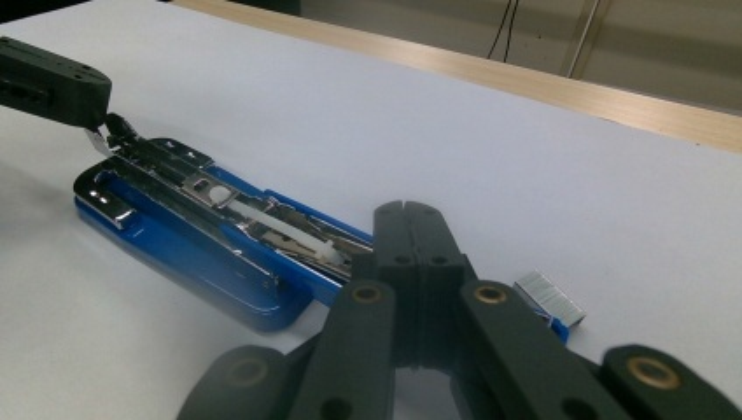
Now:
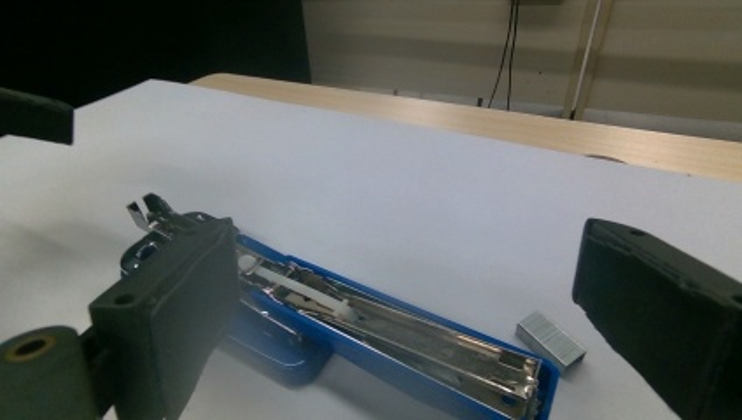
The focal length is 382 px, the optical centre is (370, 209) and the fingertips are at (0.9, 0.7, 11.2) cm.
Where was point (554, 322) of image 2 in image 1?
[554, 283]
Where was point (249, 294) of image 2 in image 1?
[220, 230]
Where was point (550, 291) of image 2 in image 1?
[549, 252]
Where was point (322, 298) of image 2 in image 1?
[304, 238]
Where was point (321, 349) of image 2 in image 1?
[298, 294]
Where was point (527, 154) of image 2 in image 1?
[530, 108]
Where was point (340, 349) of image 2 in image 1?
[320, 294]
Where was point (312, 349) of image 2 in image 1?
[289, 294]
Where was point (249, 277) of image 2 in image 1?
[221, 211]
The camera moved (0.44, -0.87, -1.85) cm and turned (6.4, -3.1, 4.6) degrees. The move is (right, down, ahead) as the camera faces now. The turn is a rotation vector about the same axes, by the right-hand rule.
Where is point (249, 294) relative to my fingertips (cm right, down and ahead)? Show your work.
Same point in image 1: (220, 230)
Lens distortion: small, but the point shifts too little to triangulate reliably
Estimated depth ≈ 16.1 cm
Right of the camera = (x - centre x) * depth / focal length = (249 - 370) * 16.1 / 382 = -5.1 cm
Down from the camera = (y - centre y) * depth / focal length = (294 - 209) * 16.1 / 382 = 3.6 cm
From the fingertips = (right, down, depth) - fingertips = (-5.1, 3.6, 16.1) - (0.9, 0.7, 11.2) = (-6.0, 2.9, 4.9) cm
Between the fingers? no
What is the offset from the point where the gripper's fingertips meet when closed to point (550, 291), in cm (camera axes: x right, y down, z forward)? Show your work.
Same point in image 1: (549, 252)
Lens distortion: small
With the camera's turn undone = (549, 252) rotated by (-6.4, 3.1, -4.6) degrees = (583, 282)
Disparity in x = 583 - 550 = 33 px
Pixels from centre = 583 - 370 = 213 px
Depth = (focal length * move right - pixels from centre * move ahead) / disparity = (382 * 0.44 - 213 * (-1.85)) / 33 = (168.08 - (-394.05)) / 33 = 562.13 / 33 = 17.0 cm
Right of the camera = (x - centre x) * depth / focal length = (550 - 370) * 17.0 / 382 = 8.0 cm
Down from the camera = (y - centre y) * depth / focal length = (291 - 209) * 17.0 / 382 = 3.6 cm
From the fingertips = (right, down, depth) - fingertips = (8.0, 3.6, 17.0) - (0.9, 0.7, 11.2) = (7.1, 2.9, 5.8) cm
Between the fingers? no
